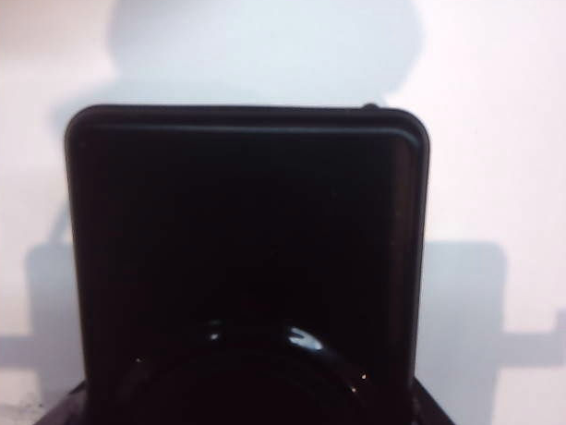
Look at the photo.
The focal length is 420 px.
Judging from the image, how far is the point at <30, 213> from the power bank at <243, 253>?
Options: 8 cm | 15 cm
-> 8 cm
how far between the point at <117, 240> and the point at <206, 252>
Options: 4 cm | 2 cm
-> 2 cm
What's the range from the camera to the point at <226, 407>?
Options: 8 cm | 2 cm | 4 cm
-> 8 cm
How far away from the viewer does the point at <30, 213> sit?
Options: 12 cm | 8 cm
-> 12 cm
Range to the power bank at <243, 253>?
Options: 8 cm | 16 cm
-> 8 cm
